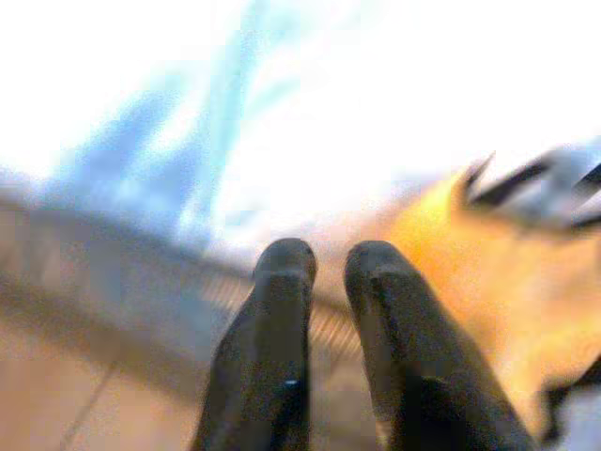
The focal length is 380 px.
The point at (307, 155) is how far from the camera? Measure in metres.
The camera is 0.141 metres from the point at (307, 155).
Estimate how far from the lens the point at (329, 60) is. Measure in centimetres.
Depth: 13.8 centimetres.
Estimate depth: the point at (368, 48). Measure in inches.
It's 5.3 inches away.
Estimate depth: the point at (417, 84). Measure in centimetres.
That's 13.0 centimetres.
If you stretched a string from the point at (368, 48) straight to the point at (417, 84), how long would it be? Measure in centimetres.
Around 2.2 centimetres, point to point.
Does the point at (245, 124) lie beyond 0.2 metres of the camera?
No
